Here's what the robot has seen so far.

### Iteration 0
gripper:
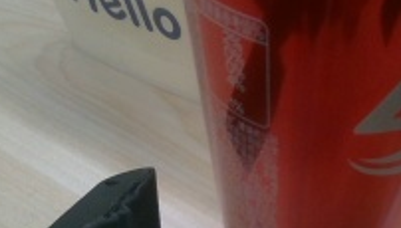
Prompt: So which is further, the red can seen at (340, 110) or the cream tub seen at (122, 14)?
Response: cream tub

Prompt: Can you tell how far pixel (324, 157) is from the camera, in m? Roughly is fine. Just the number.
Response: 0.08

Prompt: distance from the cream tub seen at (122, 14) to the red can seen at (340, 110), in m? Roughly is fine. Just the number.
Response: 0.16


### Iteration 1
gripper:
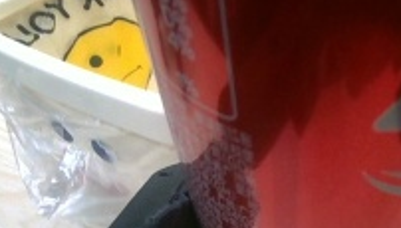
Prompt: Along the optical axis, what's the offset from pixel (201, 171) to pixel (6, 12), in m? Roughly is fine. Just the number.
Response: 0.19

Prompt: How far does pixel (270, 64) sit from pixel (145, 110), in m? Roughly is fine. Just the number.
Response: 0.13

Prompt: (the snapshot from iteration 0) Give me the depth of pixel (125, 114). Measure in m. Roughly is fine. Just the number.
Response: 0.23

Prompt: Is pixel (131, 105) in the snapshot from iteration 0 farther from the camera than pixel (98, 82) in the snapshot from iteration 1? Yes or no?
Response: Yes


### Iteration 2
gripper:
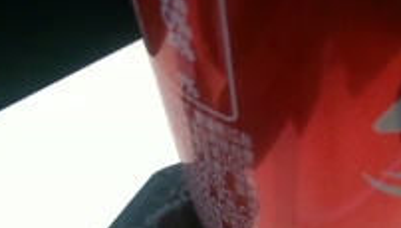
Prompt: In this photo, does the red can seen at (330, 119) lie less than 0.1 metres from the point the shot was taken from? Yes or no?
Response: Yes

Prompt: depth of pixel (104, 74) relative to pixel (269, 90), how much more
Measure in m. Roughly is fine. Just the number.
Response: 0.51

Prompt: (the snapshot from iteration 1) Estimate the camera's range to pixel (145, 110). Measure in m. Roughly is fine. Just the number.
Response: 0.17

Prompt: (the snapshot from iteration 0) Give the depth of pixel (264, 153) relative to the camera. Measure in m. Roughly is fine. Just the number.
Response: 0.09

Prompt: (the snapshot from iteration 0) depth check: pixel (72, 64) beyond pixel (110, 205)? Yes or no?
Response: Yes

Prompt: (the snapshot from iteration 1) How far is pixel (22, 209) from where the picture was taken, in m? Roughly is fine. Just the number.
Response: 0.33

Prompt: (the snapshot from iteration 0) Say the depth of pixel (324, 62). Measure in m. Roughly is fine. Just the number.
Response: 0.07

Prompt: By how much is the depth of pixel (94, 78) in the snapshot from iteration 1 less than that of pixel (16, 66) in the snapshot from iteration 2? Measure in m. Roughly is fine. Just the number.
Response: 0.98

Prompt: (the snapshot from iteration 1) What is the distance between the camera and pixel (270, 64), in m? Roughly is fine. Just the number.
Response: 0.04

